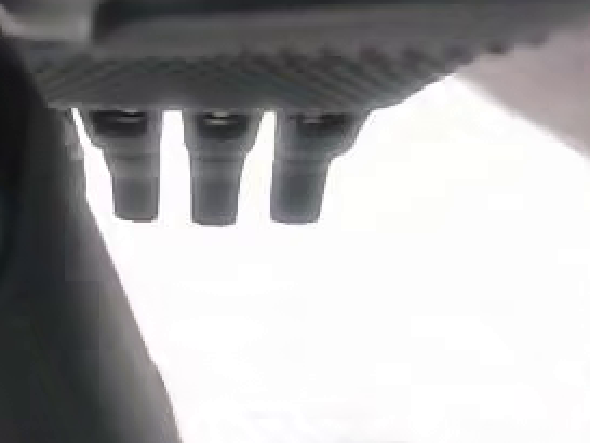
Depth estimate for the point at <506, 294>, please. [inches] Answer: Roughly 20.8 in from the viewpoint.
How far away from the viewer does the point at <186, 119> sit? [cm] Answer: The depth is 16.2 cm.
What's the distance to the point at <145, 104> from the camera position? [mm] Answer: Looks like 88 mm.
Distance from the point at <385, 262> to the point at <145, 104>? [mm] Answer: Roughly 488 mm.
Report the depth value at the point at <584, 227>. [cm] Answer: 55.5 cm from the camera.
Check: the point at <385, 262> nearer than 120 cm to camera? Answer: Yep.
